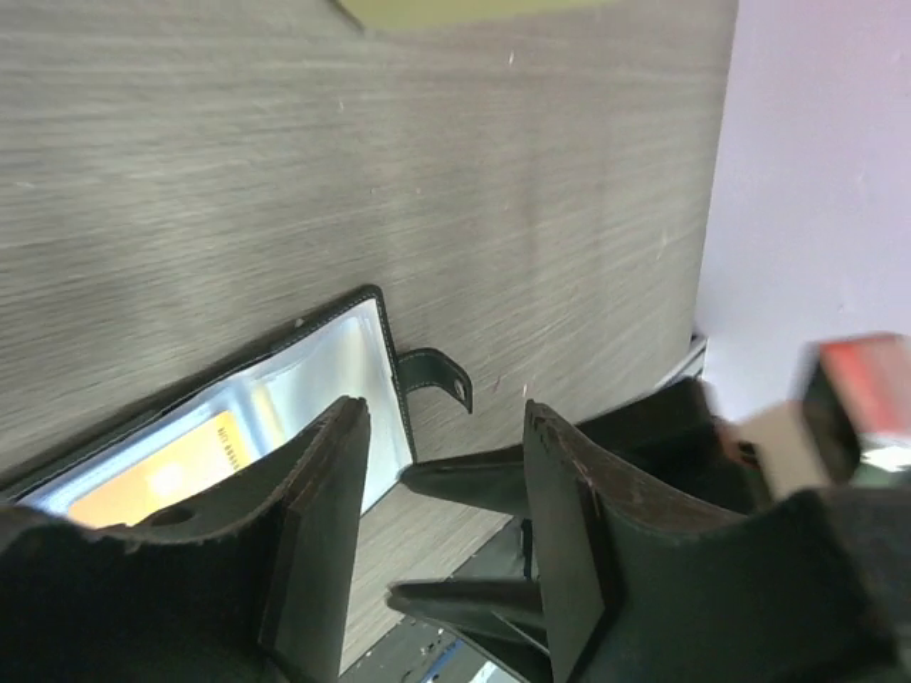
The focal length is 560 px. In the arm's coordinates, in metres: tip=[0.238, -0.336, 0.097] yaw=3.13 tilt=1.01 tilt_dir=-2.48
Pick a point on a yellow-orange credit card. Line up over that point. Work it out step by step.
Yellow-orange credit card: pixel (209, 451)
Going straight down, the gripper lands at: (263, 348)
Error right in the image ≈ -0.026 m
Error up in the image ≈ -0.030 m
Image right, in the arm's axes = (cos(yaw), sin(yaw)) = (cos(3.13), sin(3.13)) = (-1.000, 0.012)
Image up, in the arm's axes = (-sin(yaw), cos(yaw)) = (-0.012, -1.000)
Move = error right * image right + error up * image up = -0.026 * (-1.000, 0.012) + (-0.030) * (-0.012, -1.000) = (0.026, 0.030) m
New position = tip + move = (0.238, -0.336) + (0.026, 0.030) = (0.264, -0.306) m
Distance to move = sqrt(0.026^2 + 0.030^2) = 0.040 m
Lined up before the move (within 0.02 m)? 0.040 >= 0.02, so no
